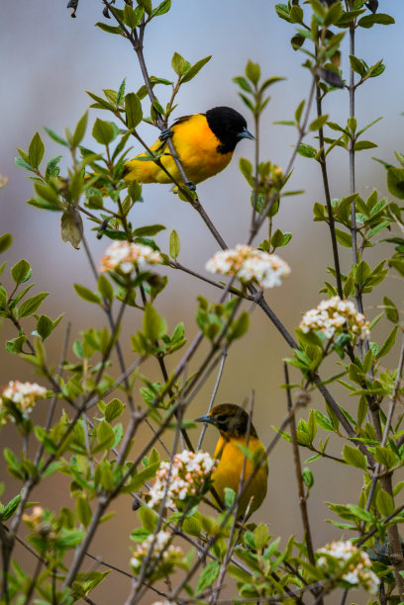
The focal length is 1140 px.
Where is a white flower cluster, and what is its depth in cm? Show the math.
Location: (250, 266)
Edges: (210, 259), (289, 272)
Span in the image = sqrt((289 - 210)^2 + (272 - 259)^2) = 80 px
Actual span ≈ 6.4 cm
Depth = focal length * actual span / span in the image = 1140 * 6.4 / 80 = 91.2 cm
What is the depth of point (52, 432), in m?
0.935
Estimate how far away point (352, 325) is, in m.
1.004
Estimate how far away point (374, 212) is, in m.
1.327
